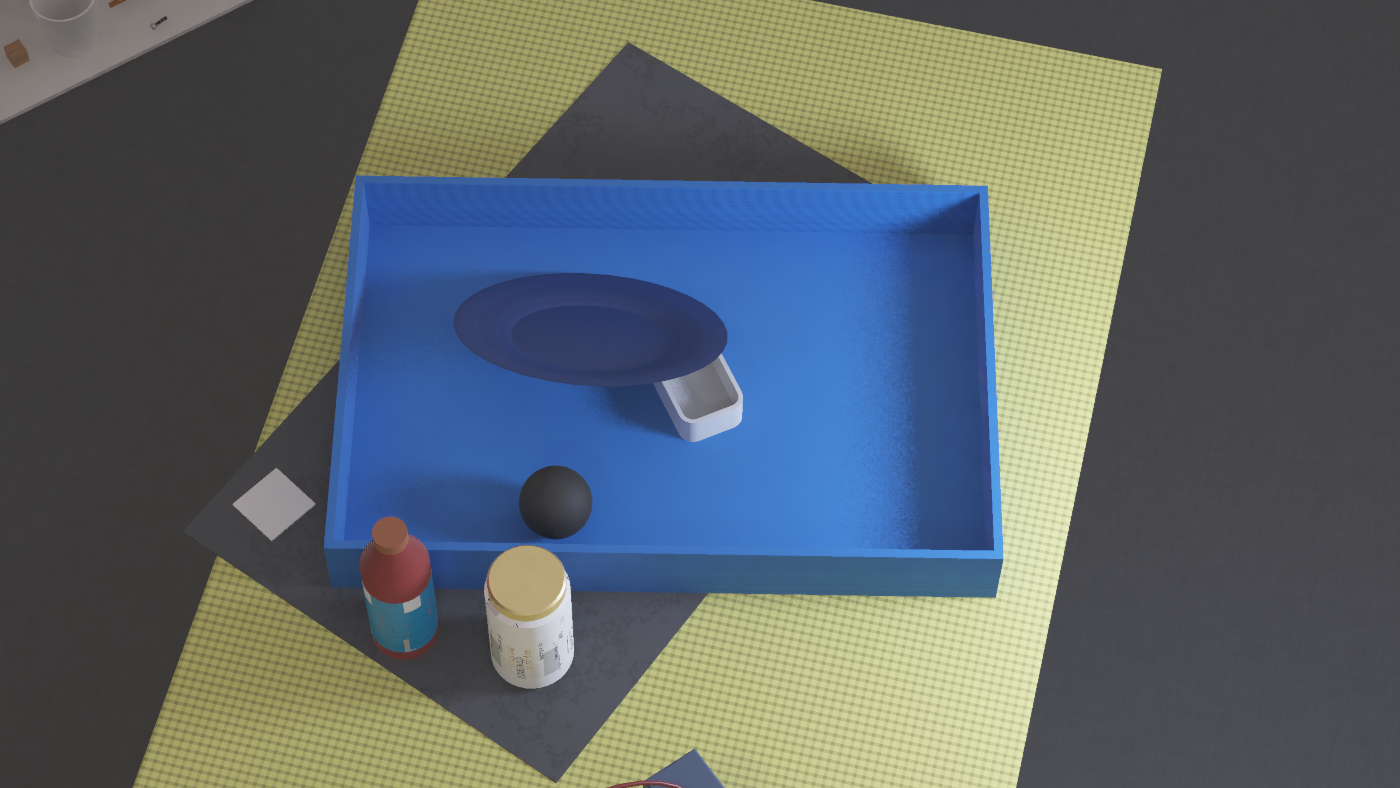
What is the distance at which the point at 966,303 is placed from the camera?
2944 mm

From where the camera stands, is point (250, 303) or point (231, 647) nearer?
point (231, 647)

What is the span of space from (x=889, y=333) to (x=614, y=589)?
37.6cm

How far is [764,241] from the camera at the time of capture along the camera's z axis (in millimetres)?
2978

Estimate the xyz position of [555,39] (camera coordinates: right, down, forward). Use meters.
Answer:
(-0.146, -0.357, 3.106)

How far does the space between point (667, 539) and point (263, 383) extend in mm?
1135

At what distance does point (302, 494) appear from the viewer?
2831mm

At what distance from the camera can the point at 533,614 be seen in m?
2.613

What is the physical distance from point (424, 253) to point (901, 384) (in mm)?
477

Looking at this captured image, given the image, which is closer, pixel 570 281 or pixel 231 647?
pixel 231 647

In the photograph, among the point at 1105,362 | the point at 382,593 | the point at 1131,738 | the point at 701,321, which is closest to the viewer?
the point at 382,593

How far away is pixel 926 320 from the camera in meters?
2.934

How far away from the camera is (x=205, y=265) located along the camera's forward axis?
390.2cm

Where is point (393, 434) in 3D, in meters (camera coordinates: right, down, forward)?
(-0.285, 0.038, 2.864)

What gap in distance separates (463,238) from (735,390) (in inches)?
12.73

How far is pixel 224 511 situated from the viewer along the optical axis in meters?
2.824

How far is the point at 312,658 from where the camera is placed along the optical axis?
108.26 inches
